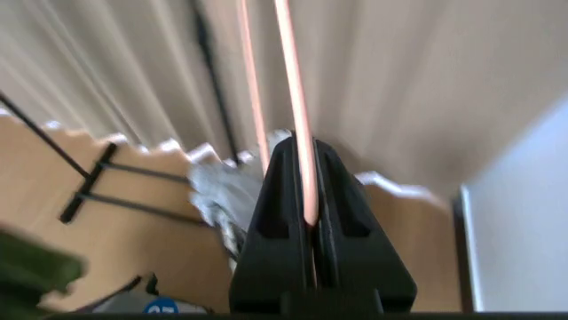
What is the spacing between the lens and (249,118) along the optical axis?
102.3cm

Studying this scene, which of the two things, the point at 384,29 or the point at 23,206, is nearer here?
the point at 384,29

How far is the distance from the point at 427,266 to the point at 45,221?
4.757ft

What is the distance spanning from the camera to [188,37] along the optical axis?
2.570ft

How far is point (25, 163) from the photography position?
49.19 inches

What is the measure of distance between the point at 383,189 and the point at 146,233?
0.937 m

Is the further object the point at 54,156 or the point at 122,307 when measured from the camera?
the point at 54,156

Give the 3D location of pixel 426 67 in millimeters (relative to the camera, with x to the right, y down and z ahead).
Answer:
(390, -252, 773)

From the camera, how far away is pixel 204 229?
1073 millimetres

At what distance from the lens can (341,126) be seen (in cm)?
99.8

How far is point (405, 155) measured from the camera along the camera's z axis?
3.645 ft

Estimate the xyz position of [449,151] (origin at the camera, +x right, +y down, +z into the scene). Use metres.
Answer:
(0.608, -0.033, 1.041)

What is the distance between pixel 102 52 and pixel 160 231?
63.3cm

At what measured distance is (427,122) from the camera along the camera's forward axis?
95.7 cm

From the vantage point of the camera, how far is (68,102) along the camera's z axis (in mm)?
1015

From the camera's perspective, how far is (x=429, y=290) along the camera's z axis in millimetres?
979

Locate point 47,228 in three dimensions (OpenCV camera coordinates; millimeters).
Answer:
(-905, 263, 1099)

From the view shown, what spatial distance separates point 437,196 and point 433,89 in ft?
1.694

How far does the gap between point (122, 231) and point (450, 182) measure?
127.9cm

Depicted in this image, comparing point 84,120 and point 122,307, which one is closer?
point 122,307

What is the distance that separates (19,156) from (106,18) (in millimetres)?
926
